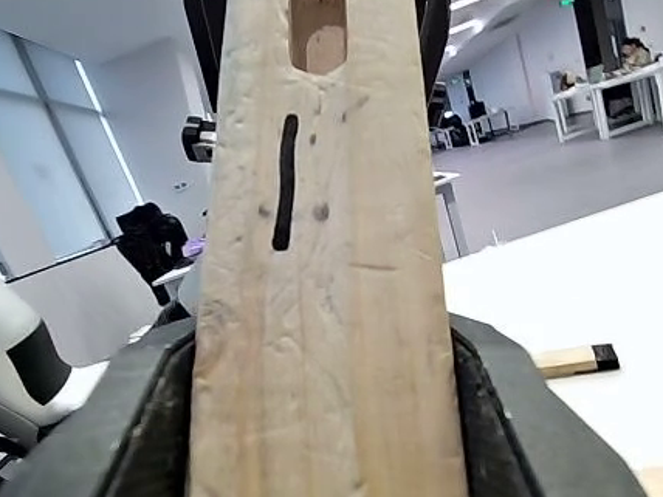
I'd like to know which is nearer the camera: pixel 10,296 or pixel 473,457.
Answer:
pixel 473,457
